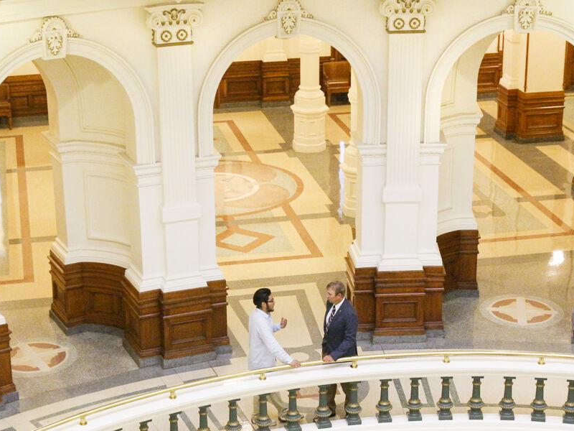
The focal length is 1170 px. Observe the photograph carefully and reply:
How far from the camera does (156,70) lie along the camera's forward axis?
33.5 ft

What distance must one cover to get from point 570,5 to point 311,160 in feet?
23.3

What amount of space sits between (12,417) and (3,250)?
4214 mm

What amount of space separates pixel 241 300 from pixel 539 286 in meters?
3.25

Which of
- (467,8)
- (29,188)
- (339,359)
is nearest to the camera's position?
(339,359)

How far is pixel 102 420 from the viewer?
8285 millimetres

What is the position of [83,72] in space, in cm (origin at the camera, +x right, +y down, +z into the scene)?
(-189, -133, 1086)

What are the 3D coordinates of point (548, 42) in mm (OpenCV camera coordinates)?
(3923, -2599, 17504)

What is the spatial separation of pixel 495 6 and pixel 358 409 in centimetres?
395

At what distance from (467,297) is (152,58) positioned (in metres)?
4.41

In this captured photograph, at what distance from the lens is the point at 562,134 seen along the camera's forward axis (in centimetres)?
1811

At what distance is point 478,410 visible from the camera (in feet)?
30.8

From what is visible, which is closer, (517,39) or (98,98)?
(98,98)

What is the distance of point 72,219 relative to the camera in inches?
450

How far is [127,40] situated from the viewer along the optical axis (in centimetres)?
1010

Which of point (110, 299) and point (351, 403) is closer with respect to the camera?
point (351, 403)

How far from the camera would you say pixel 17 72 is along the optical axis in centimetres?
1950

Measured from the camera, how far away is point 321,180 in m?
16.3

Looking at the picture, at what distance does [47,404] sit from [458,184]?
15.7 feet

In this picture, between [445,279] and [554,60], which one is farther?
[554,60]

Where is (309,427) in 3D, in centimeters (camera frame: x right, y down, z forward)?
(18, 168, 929)

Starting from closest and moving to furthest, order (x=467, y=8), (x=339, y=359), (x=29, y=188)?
(x=339, y=359) → (x=467, y=8) → (x=29, y=188)

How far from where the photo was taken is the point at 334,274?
42.6 ft
